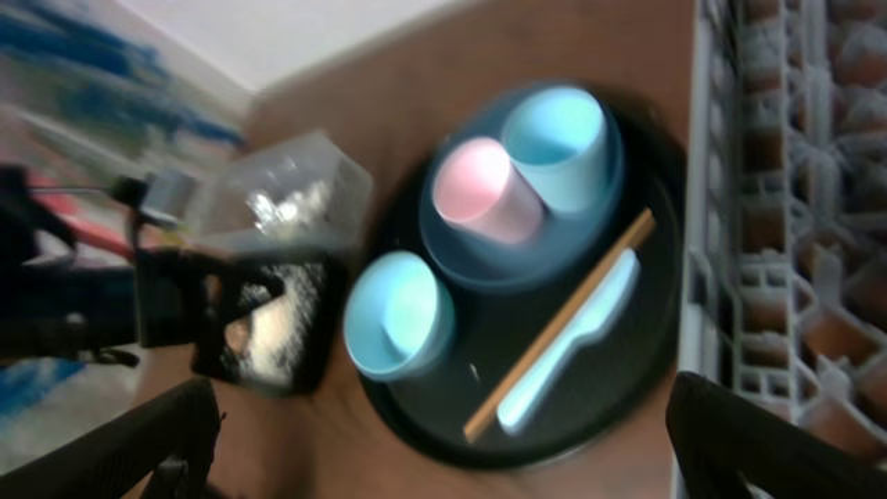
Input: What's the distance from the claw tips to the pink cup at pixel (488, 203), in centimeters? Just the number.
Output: 29.7
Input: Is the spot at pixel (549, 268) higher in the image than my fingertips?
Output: yes
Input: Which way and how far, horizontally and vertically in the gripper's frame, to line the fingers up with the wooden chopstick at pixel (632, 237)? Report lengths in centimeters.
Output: 15.3 right and 7.1 down
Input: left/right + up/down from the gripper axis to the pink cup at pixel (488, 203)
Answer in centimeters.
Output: 3.9 right and 5.3 down
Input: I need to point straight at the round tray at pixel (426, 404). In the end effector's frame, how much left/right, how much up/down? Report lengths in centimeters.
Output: 1.4 left and 24.0 down
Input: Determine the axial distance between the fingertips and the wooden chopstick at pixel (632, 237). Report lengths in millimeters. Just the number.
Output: 259
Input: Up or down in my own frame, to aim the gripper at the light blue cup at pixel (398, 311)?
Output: down
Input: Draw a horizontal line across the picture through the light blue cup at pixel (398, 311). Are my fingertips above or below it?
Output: below
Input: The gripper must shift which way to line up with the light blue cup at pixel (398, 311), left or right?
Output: left
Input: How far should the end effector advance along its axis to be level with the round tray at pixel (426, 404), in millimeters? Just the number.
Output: 253
